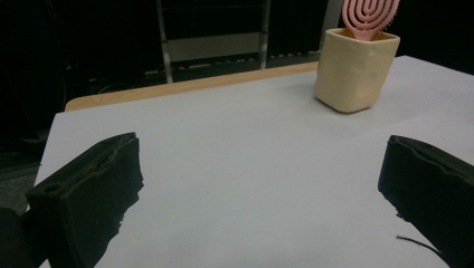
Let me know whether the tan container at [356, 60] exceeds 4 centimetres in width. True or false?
true
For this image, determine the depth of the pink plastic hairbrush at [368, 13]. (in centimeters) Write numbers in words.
thirty-five centimetres
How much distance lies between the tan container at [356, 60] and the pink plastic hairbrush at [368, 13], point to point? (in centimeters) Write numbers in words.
eight centimetres
